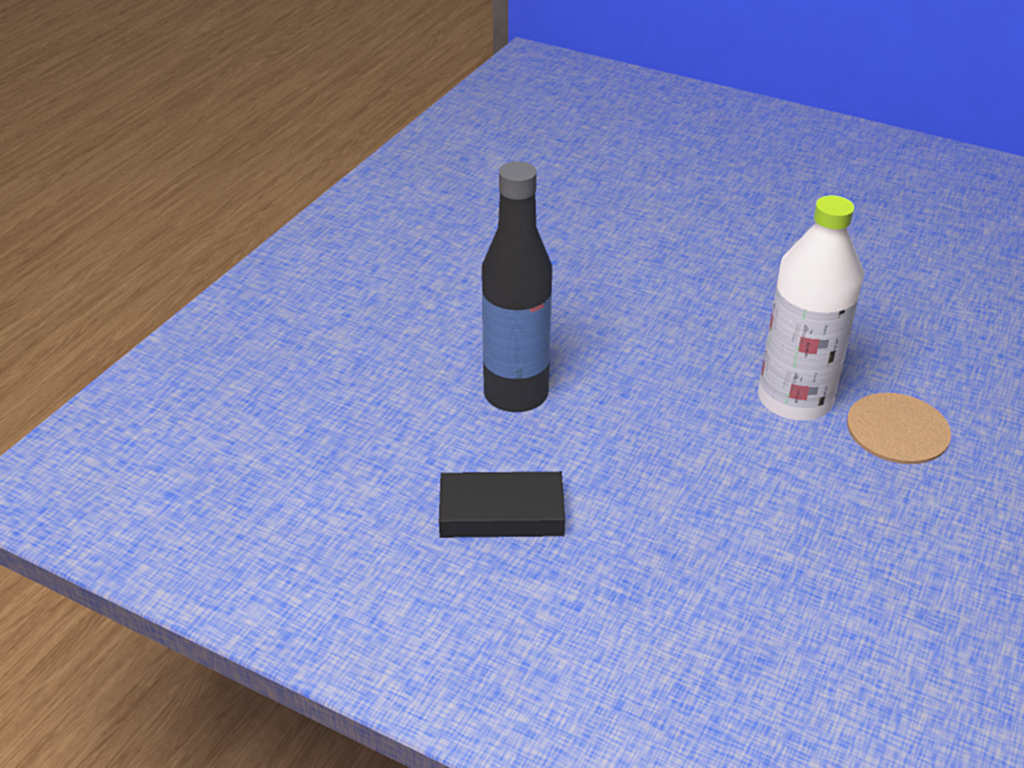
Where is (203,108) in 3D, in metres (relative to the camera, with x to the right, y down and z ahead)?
(-0.712, -0.636, 2.799)

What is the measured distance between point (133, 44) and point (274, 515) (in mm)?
2394

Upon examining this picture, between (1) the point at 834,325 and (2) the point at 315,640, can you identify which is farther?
(1) the point at 834,325

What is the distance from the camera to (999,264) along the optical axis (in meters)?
1.27

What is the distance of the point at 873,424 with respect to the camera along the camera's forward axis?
1074 mm

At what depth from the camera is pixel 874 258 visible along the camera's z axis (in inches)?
50.24

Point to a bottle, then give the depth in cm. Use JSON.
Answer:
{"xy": [812, 316], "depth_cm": 100.9}

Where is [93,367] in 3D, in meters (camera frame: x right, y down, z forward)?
(-0.722, -0.028, 2.092)

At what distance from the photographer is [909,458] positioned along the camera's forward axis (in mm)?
1042

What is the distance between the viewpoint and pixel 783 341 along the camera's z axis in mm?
1041

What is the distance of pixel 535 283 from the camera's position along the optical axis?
1.00 m

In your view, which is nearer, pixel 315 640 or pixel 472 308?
pixel 315 640

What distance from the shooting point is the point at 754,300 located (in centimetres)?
121.9

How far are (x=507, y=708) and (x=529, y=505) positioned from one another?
179 millimetres

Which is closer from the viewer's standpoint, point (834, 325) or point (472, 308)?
point (834, 325)

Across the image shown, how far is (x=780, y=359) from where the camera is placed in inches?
41.49

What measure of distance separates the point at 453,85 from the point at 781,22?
59.28 inches

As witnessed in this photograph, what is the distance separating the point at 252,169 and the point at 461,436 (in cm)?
168.7

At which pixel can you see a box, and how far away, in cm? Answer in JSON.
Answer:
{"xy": [501, 504], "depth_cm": 97.5}
